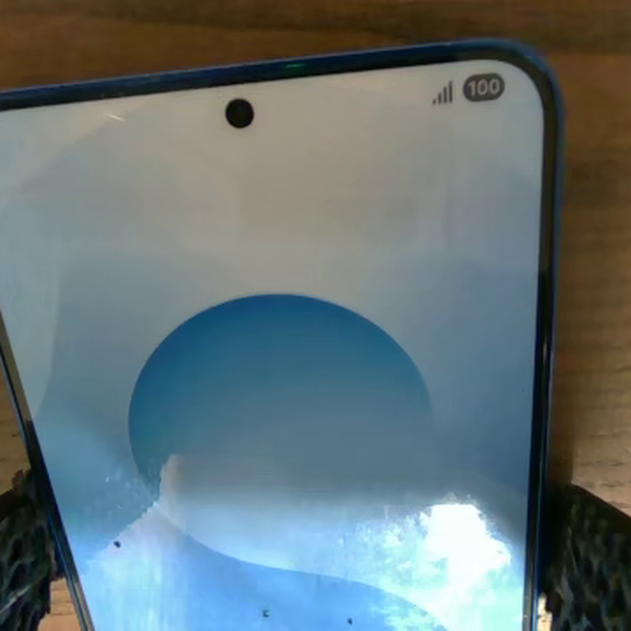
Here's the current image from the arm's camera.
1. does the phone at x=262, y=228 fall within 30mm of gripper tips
no
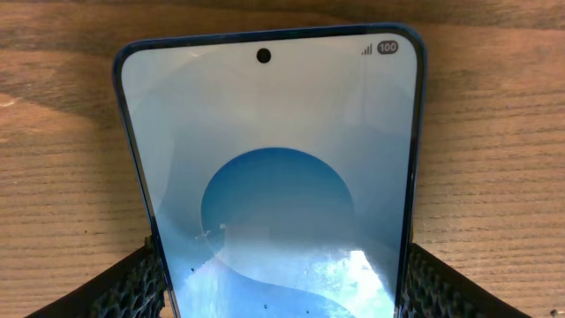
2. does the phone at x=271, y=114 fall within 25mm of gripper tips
no
